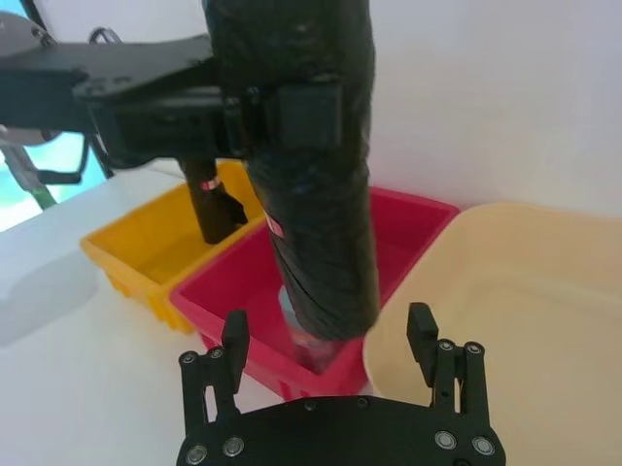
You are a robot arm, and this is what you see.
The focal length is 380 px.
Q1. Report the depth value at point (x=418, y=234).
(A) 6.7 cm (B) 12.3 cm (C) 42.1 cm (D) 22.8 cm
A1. C

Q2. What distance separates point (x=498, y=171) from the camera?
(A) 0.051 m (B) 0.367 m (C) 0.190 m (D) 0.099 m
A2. B

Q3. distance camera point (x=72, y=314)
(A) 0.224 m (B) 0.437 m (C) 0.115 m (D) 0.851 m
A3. B

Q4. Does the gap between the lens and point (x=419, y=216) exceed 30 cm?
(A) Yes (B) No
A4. A

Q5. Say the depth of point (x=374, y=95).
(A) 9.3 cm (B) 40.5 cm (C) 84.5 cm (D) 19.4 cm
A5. B

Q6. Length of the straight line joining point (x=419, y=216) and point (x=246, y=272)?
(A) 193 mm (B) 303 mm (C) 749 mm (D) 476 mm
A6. A

